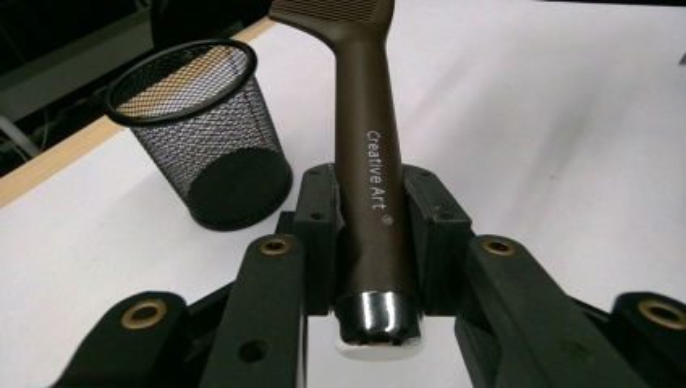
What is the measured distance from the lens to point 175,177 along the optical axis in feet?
0.70

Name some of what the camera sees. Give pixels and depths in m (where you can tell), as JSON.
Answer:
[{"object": "long handle", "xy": [368, 162], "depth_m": 0.101}, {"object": "mesh cup", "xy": [201, 138]}]

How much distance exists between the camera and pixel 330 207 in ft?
0.28

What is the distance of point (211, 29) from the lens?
62.1cm

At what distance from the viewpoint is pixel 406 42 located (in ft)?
1.28

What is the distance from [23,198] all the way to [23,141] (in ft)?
4.40

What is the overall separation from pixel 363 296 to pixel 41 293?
0.868 ft

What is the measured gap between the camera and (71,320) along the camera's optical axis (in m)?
0.22

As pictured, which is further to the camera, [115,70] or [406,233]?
[115,70]

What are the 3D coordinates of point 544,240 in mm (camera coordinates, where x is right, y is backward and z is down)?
(118, -205, 27)

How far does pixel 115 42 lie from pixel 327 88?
1453mm

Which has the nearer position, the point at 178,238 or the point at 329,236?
the point at 329,236

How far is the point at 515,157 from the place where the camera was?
25.3 cm

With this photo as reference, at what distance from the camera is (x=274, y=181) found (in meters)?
0.25

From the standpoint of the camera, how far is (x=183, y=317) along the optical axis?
0.06 m

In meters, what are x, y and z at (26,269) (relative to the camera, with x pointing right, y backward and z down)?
(-0.230, -0.254, 0.054)

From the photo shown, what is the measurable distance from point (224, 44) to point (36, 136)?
174.2cm

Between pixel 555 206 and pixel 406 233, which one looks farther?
pixel 555 206
